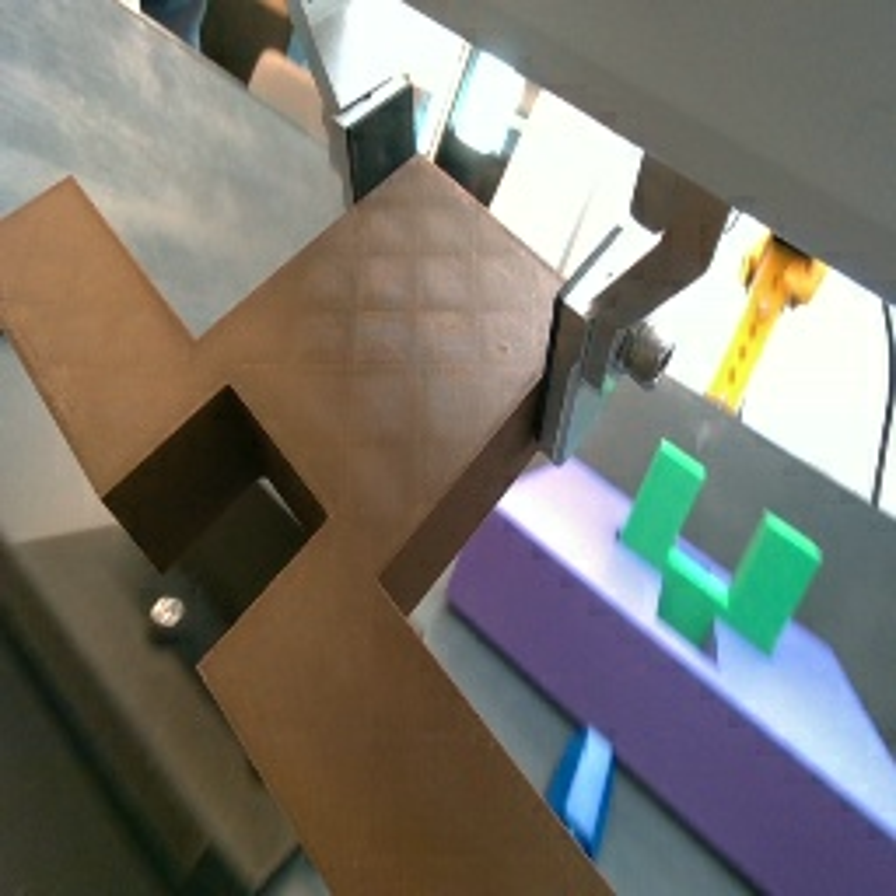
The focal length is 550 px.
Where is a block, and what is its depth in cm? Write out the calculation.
Position in the image: (579, 789)
Opposite edges: (552, 787), (610, 795)
Size in pixels = sqrt((610 - 552)**2 + (795 - 787)**2) = 59 px
Real size ~ 2.4 cm
Depth = focal length * real size / size in pixels = 550 * 2.4 / 59 = 22.4 cm
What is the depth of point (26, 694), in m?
0.15
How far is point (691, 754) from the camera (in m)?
0.25
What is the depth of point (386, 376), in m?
0.12
